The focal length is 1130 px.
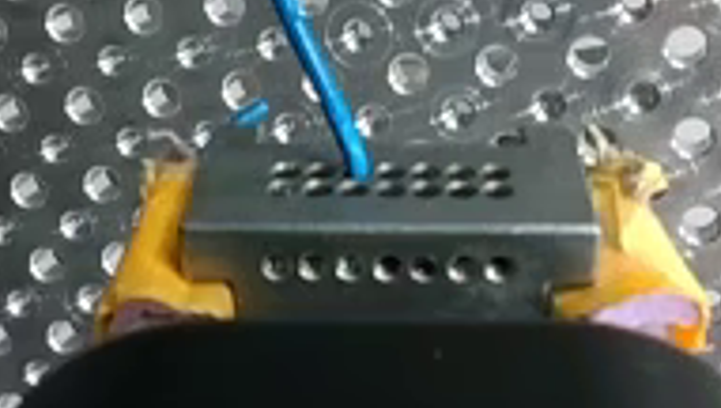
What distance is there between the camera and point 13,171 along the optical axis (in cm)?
29.3

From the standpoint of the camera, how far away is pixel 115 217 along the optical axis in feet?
0.957

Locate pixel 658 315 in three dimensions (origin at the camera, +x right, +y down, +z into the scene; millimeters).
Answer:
(31, 12, 119)

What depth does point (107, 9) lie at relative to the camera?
272 mm

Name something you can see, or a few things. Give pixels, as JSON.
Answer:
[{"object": "grey connector", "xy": [383, 232]}]

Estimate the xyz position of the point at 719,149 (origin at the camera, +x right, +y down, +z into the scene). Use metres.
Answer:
(0.084, -0.013, 0.263)

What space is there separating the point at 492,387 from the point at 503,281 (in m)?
0.039

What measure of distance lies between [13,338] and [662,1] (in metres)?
0.190

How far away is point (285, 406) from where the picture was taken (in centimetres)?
8.5

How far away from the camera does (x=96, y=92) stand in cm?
27.9

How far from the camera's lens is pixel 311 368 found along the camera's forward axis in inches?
3.47

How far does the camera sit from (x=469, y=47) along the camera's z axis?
0.261 metres

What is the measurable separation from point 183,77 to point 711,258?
0.135 meters

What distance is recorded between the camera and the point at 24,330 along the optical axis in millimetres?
310
